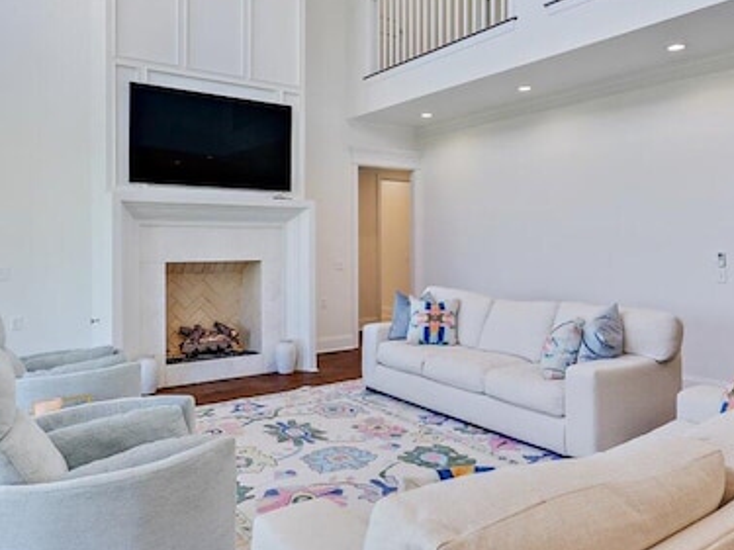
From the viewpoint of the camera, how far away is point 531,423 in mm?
3712

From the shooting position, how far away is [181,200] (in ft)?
17.9

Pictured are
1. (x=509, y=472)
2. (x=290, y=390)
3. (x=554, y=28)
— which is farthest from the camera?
(x=290, y=390)

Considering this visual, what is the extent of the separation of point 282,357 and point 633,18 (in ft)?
13.8

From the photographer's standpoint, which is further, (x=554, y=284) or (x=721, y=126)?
(x=554, y=284)

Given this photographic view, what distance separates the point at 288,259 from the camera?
20.5 feet

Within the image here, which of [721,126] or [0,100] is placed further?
[0,100]

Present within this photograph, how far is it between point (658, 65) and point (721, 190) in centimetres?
117

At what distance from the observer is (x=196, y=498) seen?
211 cm

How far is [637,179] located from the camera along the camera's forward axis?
5.28 meters

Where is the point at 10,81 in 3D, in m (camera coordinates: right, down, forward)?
(-3.15, -1.73, 5.54)

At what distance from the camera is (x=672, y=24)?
3861 millimetres

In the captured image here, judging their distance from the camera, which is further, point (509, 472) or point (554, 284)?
point (554, 284)

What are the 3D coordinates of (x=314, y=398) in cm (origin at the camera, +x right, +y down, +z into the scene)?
(-42, 100, 505)

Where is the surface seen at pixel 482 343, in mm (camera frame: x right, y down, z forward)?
(907, 527, 4695)

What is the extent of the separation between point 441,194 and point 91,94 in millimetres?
3960

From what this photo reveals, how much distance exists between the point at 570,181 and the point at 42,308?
16.7 feet

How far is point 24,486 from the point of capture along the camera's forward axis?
6.24ft

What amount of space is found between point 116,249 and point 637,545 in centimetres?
489

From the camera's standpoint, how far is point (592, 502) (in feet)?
3.44

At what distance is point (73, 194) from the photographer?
5.80 metres

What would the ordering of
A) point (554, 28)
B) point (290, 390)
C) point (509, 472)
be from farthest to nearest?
point (290, 390)
point (554, 28)
point (509, 472)

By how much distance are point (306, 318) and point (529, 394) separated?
2.97 m
